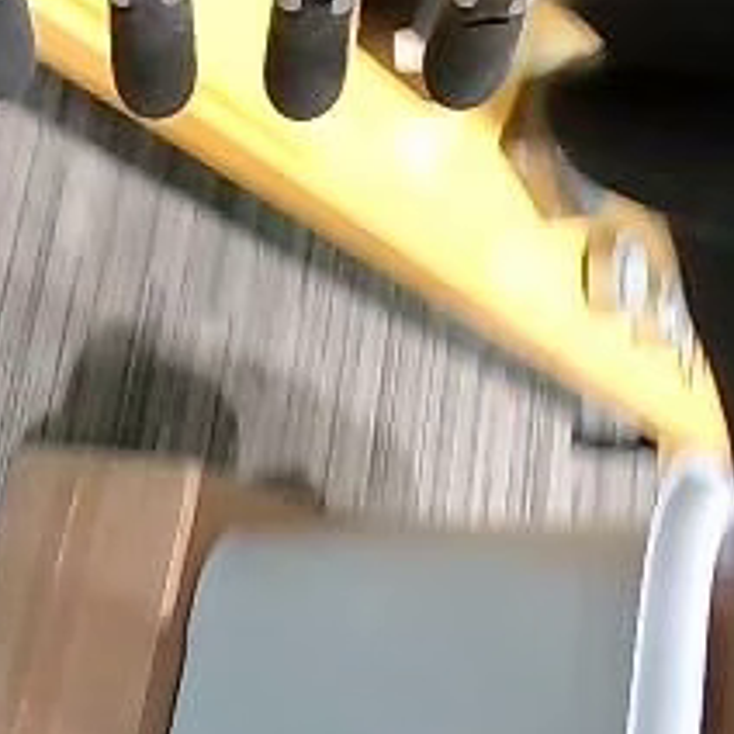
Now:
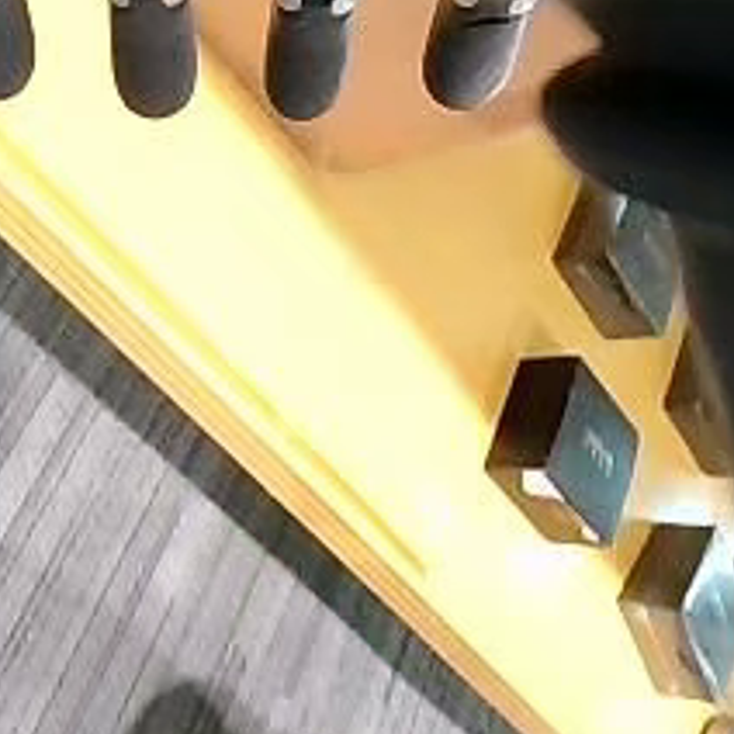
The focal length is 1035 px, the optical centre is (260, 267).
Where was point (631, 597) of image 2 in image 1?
[512, 137]
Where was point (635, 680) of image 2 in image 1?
[521, 214]
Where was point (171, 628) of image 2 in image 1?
[86, 278]
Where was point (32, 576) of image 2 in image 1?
out of view
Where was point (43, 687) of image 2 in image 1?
out of view
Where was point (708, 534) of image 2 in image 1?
hidden
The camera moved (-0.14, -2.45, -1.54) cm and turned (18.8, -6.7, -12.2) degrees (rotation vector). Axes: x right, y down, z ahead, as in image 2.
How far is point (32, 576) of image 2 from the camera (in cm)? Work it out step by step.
Match in image 1: out of view, so can't triangulate
Estimated depth: about 69.5 cm
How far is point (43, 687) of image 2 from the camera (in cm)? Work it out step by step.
Match in image 1: out of view, so can't triangulate
Estimated depth: about 69.1 cm
